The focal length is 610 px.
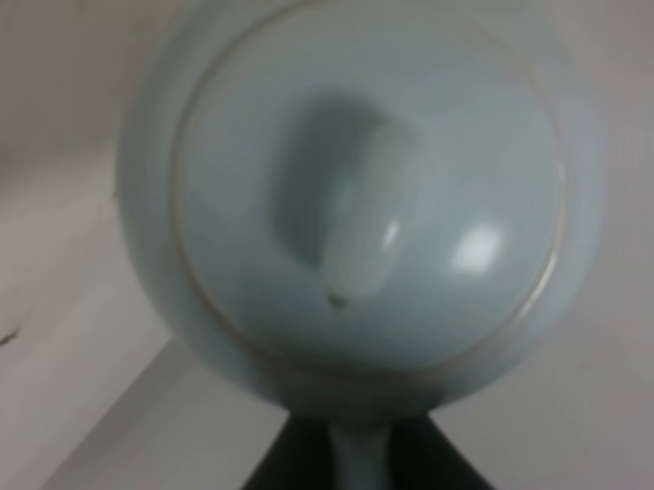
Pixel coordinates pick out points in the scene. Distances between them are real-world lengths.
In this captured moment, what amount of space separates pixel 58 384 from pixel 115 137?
0.712 feet

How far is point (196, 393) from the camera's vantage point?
49.8 cm

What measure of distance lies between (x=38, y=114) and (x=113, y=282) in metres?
0.16

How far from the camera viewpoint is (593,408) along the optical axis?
47.9 centimetres

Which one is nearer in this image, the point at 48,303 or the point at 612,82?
the point at 48,303

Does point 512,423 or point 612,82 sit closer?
point 612,82

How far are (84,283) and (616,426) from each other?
0.41 metres

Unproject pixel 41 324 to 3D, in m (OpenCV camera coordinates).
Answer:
(-0.133, 0.035, 0.293)

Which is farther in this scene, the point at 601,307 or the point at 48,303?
the point at 601,307

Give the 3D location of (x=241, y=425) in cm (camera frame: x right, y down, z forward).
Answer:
(-6.7, 14.1, 49.6)

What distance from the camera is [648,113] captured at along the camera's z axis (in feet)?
1.23

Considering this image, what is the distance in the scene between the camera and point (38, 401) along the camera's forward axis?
1.220 feet

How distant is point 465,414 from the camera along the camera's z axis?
49.2 cm

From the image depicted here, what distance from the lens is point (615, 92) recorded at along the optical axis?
0.38 meters

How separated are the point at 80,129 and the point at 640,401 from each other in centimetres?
44.6

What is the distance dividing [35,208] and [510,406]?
391 millimetres

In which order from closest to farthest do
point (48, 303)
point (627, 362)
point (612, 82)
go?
1. point (48, 303)
2. point (612, 82)
3. point (627, 362)

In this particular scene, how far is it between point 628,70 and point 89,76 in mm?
318

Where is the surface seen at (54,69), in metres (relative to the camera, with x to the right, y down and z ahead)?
(-0.075, -0.050, 0.173)

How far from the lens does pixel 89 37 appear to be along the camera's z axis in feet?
0.57

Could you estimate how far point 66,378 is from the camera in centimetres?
37.9

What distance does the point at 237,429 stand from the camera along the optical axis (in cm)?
49.6

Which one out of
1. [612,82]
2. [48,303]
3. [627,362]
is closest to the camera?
[48,303]
